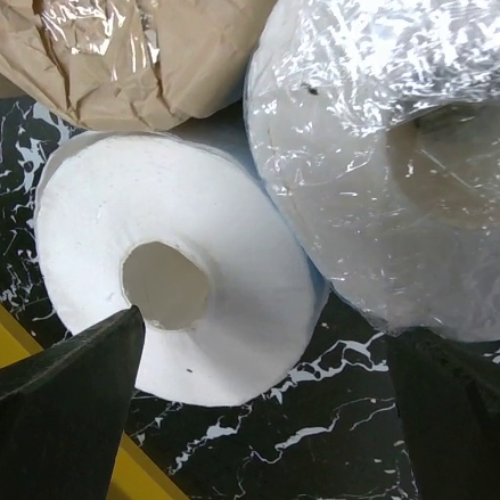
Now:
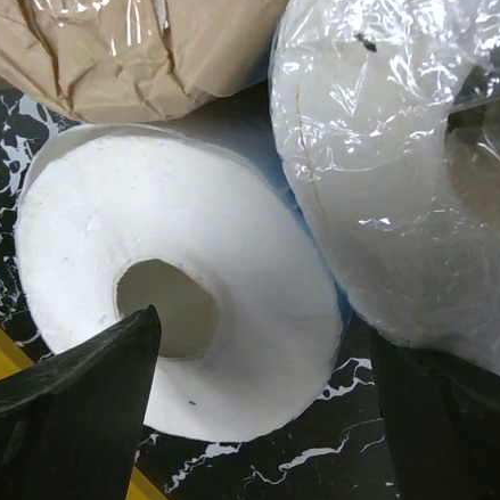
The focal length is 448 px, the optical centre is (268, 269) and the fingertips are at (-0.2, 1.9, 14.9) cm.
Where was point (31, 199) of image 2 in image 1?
[48, 191]
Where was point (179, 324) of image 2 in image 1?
[176, 299]
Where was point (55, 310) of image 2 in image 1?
[69, 289]
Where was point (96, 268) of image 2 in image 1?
[104, 251]
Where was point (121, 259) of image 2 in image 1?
[126, 242]
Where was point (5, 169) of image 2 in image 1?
[19, 168]
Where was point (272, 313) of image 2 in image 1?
[257, 286]
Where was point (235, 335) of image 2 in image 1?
[225, 307]
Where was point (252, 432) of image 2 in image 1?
[241, 396]
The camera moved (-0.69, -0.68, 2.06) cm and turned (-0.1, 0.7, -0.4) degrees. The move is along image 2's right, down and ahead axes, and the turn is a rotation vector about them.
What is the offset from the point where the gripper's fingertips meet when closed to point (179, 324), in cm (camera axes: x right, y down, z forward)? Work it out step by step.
Same point in image 1: (176, 299)
Lens distortion: small
With the camera's turn undone = (176, 299) rotated by (0.1, -0.7, 0.4) degrees = (170, 298)
Disparity in y = 298 - 324 = -26 px
Pixels from centre = 298 - 269 = 29 px
Depth = (focal length * move down - pixels from centre * move ahead) / disparity = (448 * (-0.68) - 29 * 2.06) / (-26) = (-304.64 - 59.74) / (-26) = -364.38 / (-26) = 14.0 cm
Right of the camera = (x - centre x) * depth / focal length = (179 - 268) * 14.0 / 448 = -2.8 cm
Down from the camera = (y - centre y) * depth / focal length = (324 - 269) * 14.0 / 448 = 1.7 cm
Offset = (right, down, depth) - fingertips = (-2.8, 1.7, 14.0) - (-0.2, 1.9, 14.9) = (-2.6, -0.2, -0.9) cm
Is that point where the fingertips would close? maybe
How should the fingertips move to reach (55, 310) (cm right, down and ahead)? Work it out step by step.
Same point in image 1: (69, 289)
Lens distortion: small
With the camera's turn undone = (69, 289) rotated by (0.1, -0.7, 0.4) degrees = (62, 287)
Disparity in y = 287 - 310 = -23 px
Pixels from centre = 287 - 269 = 18 px
Depth = (focal length * move down - pixels from centre * move ahead) / disparity = (448 * (-0.68) - 18 * 2.06) / (-23) = (-304.64 - 37.08) / (-23) = -341.72 / (-23) = 14.9 cm
Right of the camera = (x - centre x) * depth / focal length = (55 - 268) * 14.9 / 448 = -7.1 cm
Down from the camera = (y - centre y) * depth / focal length = (310 - 269) * 14.9 / 448 = 1.4 cm
Offset = (right, down, depth) - fingertips = (-7.1, 1.4, 14.9) - (-0.2, 1.9, 14.9) = (-6.9, -0.5, 0.0) cm
Is that point where the fingertips would close? no
